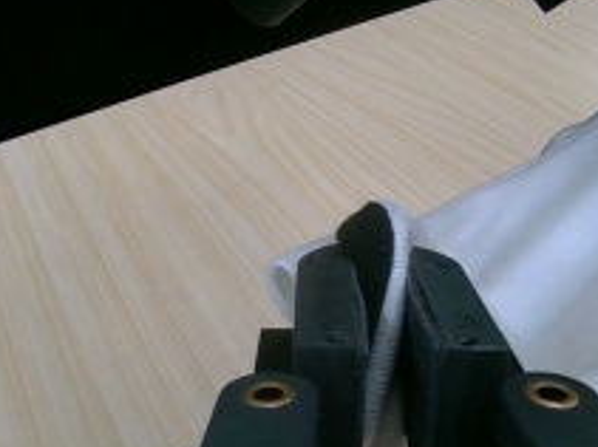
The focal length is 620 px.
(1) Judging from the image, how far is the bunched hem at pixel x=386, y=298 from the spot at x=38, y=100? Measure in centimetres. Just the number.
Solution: 116.1
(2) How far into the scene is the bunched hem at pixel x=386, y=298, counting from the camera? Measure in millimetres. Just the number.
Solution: 93
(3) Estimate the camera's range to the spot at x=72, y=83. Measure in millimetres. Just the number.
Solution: 1119
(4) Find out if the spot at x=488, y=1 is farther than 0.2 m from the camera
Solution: yes
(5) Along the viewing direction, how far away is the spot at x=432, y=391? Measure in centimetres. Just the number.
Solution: 7.6
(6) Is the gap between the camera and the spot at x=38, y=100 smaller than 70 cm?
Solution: no
